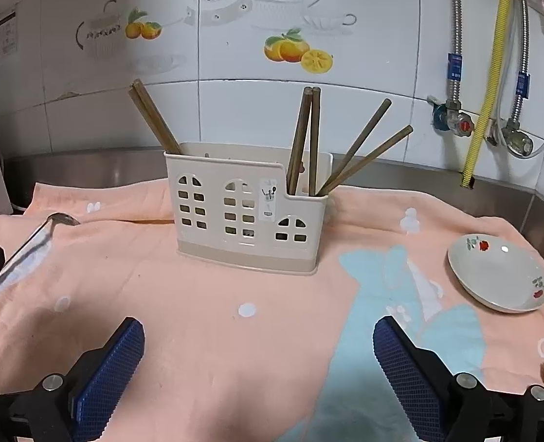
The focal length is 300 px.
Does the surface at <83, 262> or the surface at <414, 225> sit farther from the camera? The surface at <414, 225>.
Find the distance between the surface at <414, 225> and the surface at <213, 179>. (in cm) Straight line: 33.1cm.
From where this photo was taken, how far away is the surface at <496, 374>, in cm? 22.1cm.
